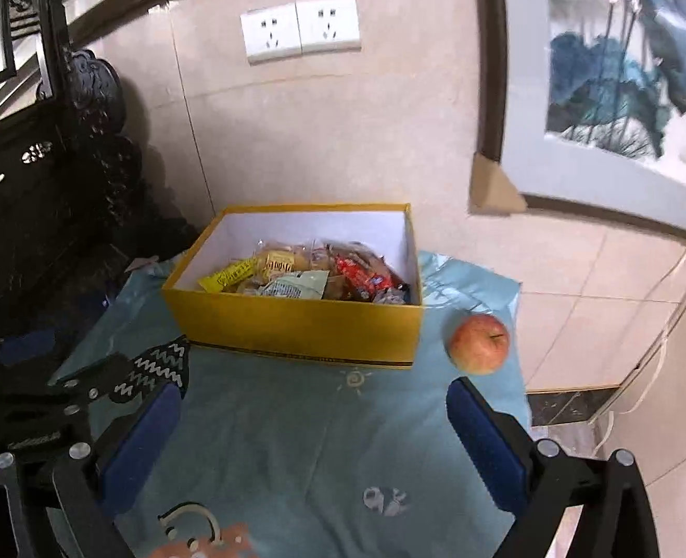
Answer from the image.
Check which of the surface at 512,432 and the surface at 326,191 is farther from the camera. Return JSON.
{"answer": "surface at 326,191"}
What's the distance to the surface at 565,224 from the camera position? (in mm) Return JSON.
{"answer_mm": 488}
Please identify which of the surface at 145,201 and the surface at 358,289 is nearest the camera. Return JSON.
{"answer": "surface at 358,289"}
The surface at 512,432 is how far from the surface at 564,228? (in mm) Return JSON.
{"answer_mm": 573}
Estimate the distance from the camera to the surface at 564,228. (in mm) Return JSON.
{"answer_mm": 493}
